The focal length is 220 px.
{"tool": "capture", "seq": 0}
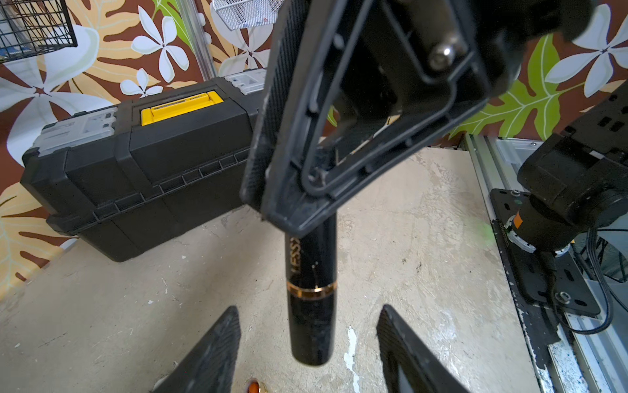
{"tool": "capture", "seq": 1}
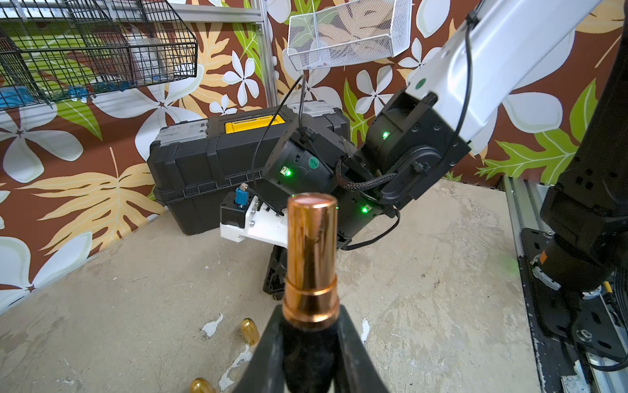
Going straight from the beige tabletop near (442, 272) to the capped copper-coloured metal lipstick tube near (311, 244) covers 38 cm.
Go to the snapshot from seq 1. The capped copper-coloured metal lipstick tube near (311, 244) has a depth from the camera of 6 cm.
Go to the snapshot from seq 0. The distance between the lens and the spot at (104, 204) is 30 cm.
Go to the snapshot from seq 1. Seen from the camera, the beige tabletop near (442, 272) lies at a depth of 36 cm.
